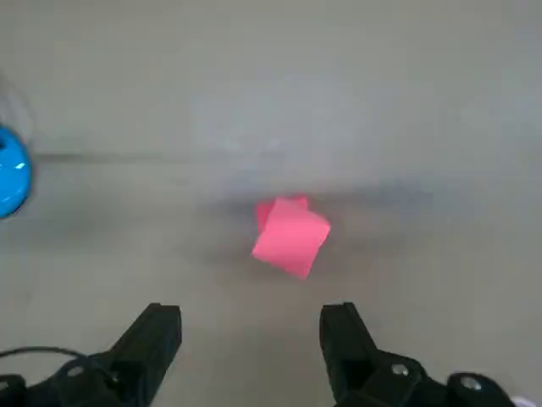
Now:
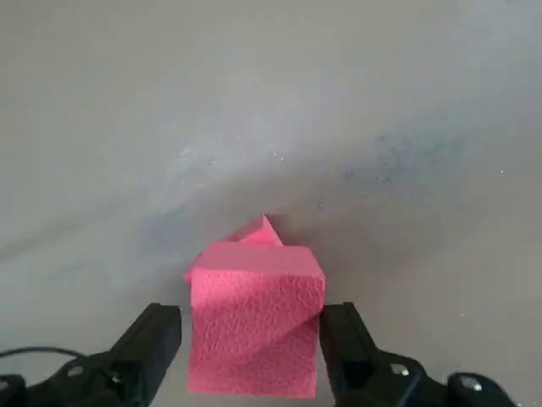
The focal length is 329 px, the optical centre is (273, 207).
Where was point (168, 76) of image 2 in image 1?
[283, 95]
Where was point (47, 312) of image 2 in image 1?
[162, 199]
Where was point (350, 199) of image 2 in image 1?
[356, 202]
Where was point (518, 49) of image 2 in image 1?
[485, 155]
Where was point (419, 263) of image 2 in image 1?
[381, 254]
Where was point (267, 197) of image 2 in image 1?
[310, 182]
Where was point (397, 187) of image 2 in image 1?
[385, 206]
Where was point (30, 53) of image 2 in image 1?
[213, 54]
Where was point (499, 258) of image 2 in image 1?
[429, 270]
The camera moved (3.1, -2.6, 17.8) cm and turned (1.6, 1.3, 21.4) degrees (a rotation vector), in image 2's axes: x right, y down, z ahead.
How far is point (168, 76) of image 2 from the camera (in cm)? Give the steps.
Match in image 1: (283, 95)
Lens distortion: small
Corrected for the turn = (283, 95) rotated by (-1.6, -1.3, -21.4) degrees = (236, 110)
Shift in x = 236 − 168 = 68 px
Pixels from centre = 236 − 273 = -37 px
Depth = (focal length × move right − pixels from centre × move ahead) ÷ shift = (329 × 3.1 − (-37) × 17.8) ÷ 68 = (1019.9 − (-658.6)) ÷ 68 = 1678.5 ÷ 68 = 24.7 cm
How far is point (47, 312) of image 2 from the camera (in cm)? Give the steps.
Match in image 1: (162, 199)
Lens distortion: small
Corrected for the turn = (162, 199) rotated by (-1.6, -1.3, -21.4) degrees = (160, 251)
Shift in x = 160 − 47 = 113 px
Pixels from centre = 160 − 273 = -113 px
Depth = (focal length × move right − pixels from centre × move ahead) ÷ shift = (329 × 3.1 − (-113) × 17.8) ÷ 113 = (1019.9 − (-2011.4)) ÷ 113 = 3031.3 ÷ 113 = 26.8 cm
